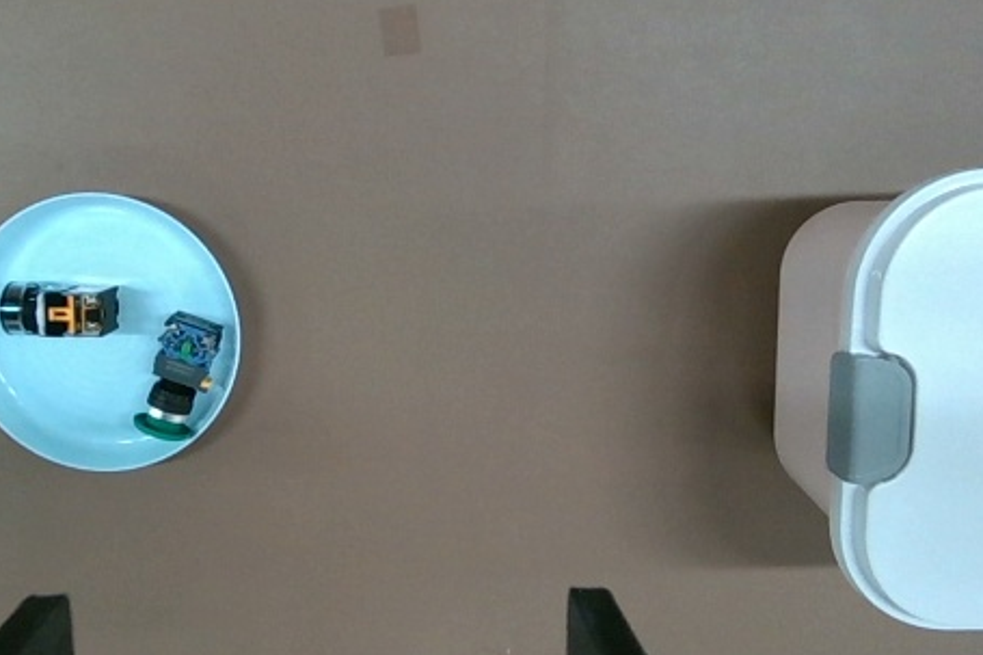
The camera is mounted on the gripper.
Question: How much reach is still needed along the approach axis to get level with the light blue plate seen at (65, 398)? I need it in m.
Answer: approximately 0.397 metres

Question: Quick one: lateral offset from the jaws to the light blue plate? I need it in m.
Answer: 0.201 metres left

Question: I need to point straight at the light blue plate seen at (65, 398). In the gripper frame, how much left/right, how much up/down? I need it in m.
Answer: 0.201 metres left / 0.046 metres down

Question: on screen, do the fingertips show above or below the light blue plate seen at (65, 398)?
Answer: below

